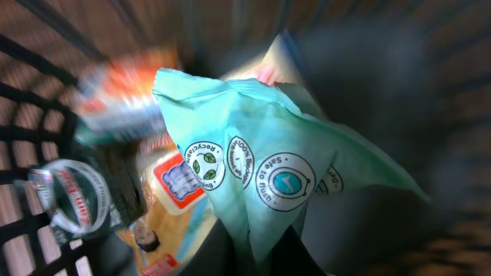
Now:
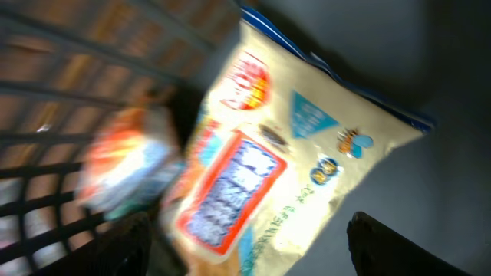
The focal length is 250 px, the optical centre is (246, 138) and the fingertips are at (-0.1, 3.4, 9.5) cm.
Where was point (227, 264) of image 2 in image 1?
[180, 218]
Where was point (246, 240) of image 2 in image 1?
[201, 205]
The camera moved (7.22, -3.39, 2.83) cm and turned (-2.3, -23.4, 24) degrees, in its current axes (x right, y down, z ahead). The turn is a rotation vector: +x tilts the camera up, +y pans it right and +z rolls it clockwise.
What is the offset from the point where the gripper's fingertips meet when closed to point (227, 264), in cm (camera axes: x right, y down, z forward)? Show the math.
In image 1: (180, 218)
Lens distortion: small
Corrected for the turn = (180, 218) rotated by (2.3, 23.4, -24) degrees = (317, 206)
Disparity in x = 317 - 227 = 90 px
Pixels from centre = 317 - 246 = 71 px
Depth = (focal length · move right - pixels from centre · move ahead) / disparity = (250 · 7.22 - 71 · 2.83) / 90 = (1805 - 200.93) / 90 = 1604.07 / 90 = 17.8 cm
Right of the camera = (x - centre x) · depth / focal length = (227 - 246) · 17.8 / 250 = -1.4 cm
Down from the camera = (y - centre y) · depth / focal length = (264 - 138) · 17.8 / 250 = 9.0 cm
Offset = (right, down, depth) - fingertips = (-1.4, 9.0, 17.8) - (-0.1, 3.4, 9.5) = (-1.3, 5.6, 8.3) cm
Between the fingers? no
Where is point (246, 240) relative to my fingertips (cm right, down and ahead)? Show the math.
In image 1: (201, 205)
Lens distortion: small
Corrected for the turn = (201, 205) rotated by (2.3, 23.4, -24) degrees = (332, 188)
Disparity in x = 332 - 246 = 86 px
Pixels from centre = 332 - 246 = 86 px
Depth = (focal length · move right - pixels from centre · move ahead) / disparity = (250 · 7.22 - 86 · 2.83) / 86 = (1805 - 243.38) / 86 = 1561.62 / 86 = 18.2 cm
Right of the camera = (x - centre x) · depth / focal length = (246 - 246) · 18.2 / 250 = 0.0 cm
Down from the camera = (y - centre y) · depth / focal length = (240 - 138) · 18.2 / 250 = 7.4 cm
Offset = (right, down, depth) - fingertips = (0.0, 7.4, 18.2) - (-0.1, 3.4, 9.5) = (0.1, 4.0, 8.7) cm
Between the fingers? no
